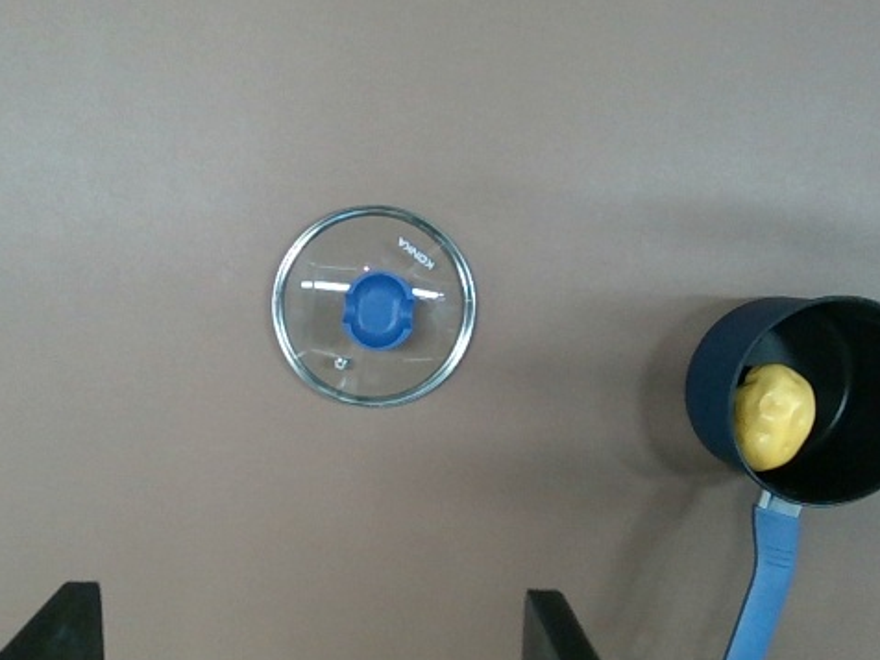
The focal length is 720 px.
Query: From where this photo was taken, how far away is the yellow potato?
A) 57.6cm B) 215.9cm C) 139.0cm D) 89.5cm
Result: A) 57.6cm
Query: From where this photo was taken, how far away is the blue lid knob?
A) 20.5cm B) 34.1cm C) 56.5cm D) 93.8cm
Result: C) 56.5cm
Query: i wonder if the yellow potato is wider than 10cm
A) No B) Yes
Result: A) No
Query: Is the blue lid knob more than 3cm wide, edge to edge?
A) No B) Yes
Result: B) Yes
